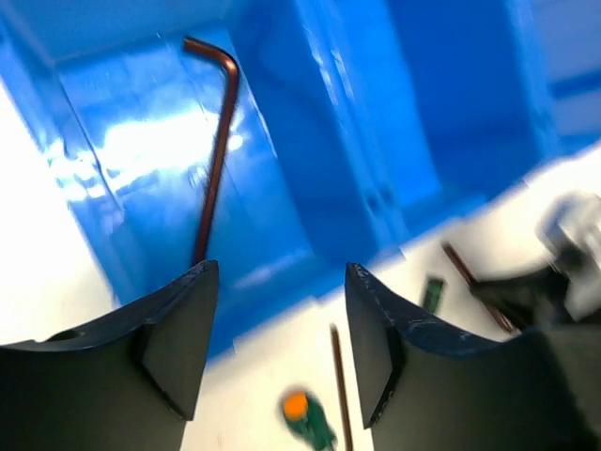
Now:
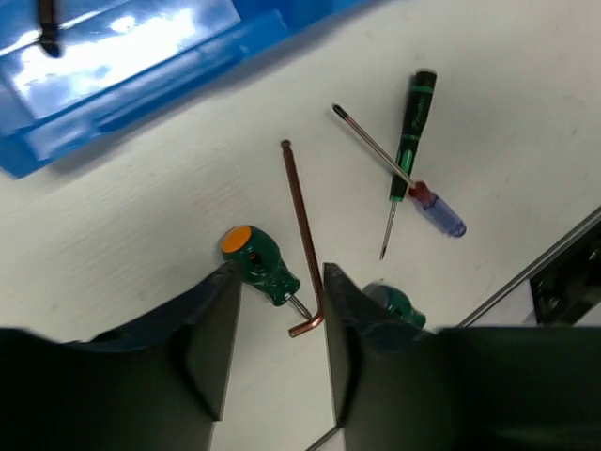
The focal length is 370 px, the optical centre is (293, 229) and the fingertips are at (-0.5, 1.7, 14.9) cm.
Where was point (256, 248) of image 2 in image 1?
[310, 416]
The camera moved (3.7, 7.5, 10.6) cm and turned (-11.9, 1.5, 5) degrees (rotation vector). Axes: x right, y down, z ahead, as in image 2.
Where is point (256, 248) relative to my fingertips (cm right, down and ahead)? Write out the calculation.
In image 1: (310, 416)
Lens distortion: small
With the camera's turn undone = (310, 416) rotated by (11.9, -1.5, -5) degrees = (311, 326)
Parallax in y = 326 - 248 = 78 px
Pixels from centre = 326 - 229 = 97 px
Depth = (focal length · move down - pixels from centre · move ahead) / parallax = (370 · 7.5 - 97 · 10.6) / 78 = (2775 - 1028.2) / 78 = 1746.8 / 78 = 22.4 cm
Right of the camera = (x - centre x) · depth / focal length = (256 - 293) · 22.4 / 370 = -2.2 cm
Down from the camera = (y - centre y) · depth / focal length = (248 - 229) · 22.4 / 370 = 1.2 cm
From the fingertips = (right, down, depth) - fingertips = (-2.2, 1.2, 22.4) - (-0.5, 1.7, 14.9) = (-1.7, -0.5, 7.5) cm
Between the fingers? no
